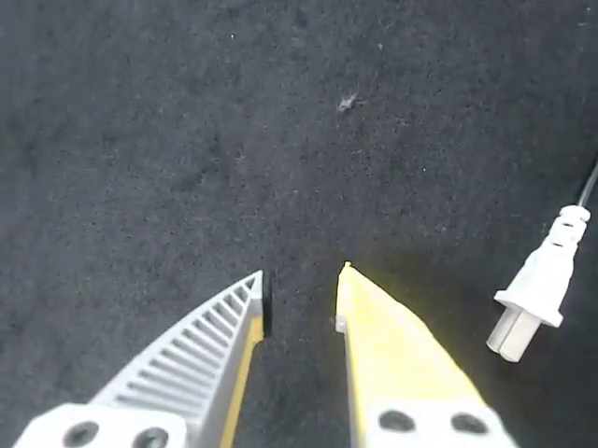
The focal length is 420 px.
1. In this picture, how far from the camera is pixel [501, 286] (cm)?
15.0
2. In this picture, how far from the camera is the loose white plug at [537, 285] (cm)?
13.1
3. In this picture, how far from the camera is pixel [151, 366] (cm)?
9.3
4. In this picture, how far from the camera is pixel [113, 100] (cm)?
17.2
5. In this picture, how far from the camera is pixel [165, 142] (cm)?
16.8
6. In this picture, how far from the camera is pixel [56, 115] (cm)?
17.4
